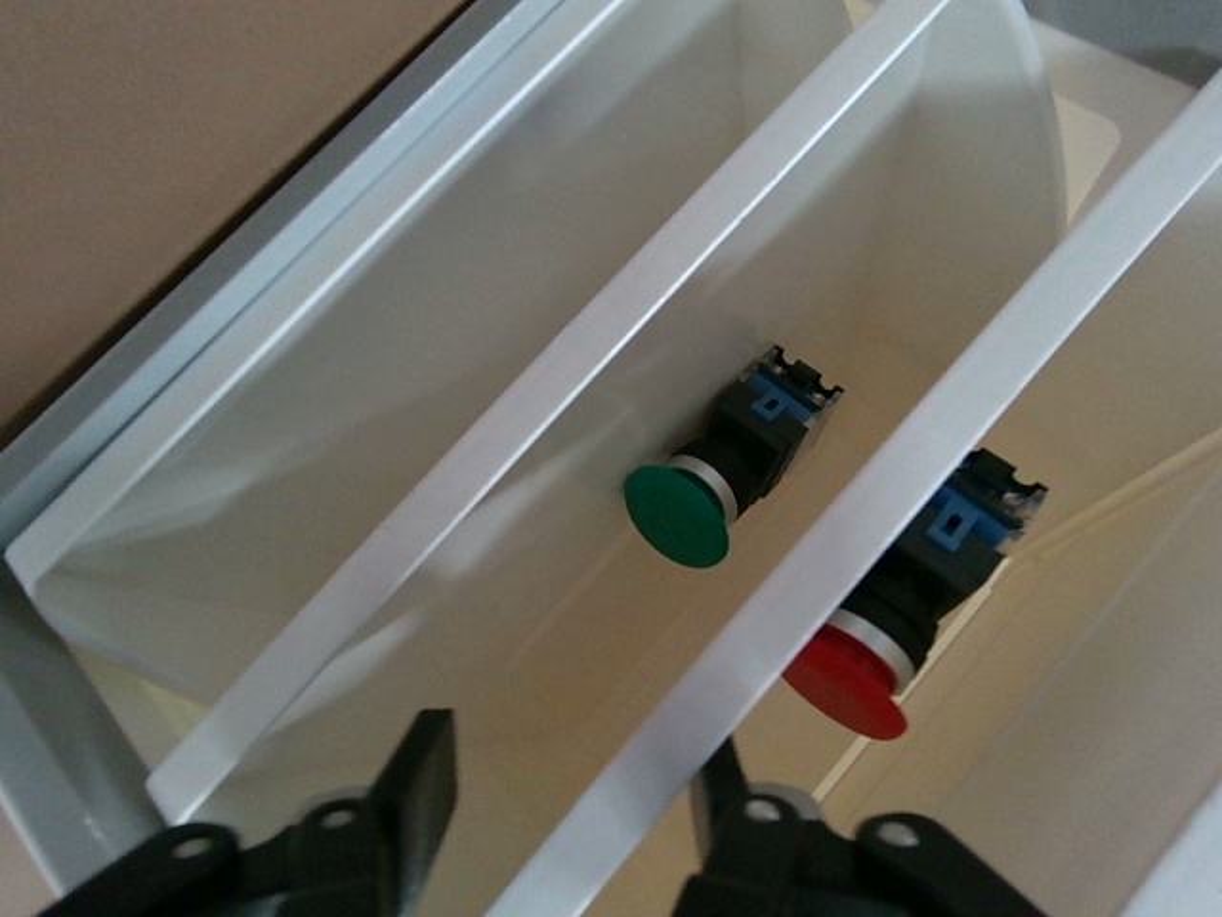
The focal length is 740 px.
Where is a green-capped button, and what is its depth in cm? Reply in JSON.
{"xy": [680, 514], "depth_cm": 22.2}
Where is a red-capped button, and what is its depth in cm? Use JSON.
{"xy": [850, 684], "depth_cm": 19.0}
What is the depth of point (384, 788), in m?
0.13
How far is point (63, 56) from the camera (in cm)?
13.2
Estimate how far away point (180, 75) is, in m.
0.15
